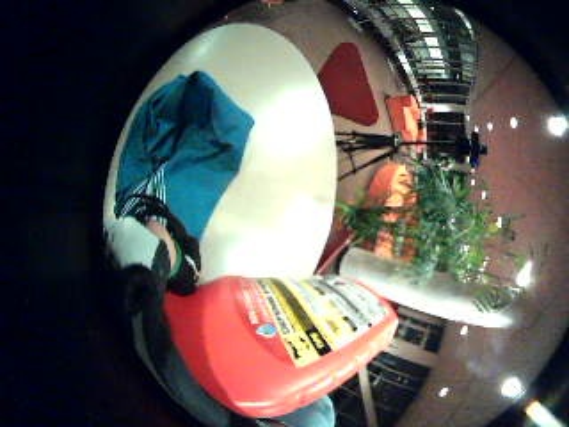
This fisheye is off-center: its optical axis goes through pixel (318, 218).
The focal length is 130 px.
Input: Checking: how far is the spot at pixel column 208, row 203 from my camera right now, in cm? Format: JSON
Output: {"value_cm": 19.5}
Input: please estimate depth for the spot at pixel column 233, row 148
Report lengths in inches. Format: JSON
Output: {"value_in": 7.4}
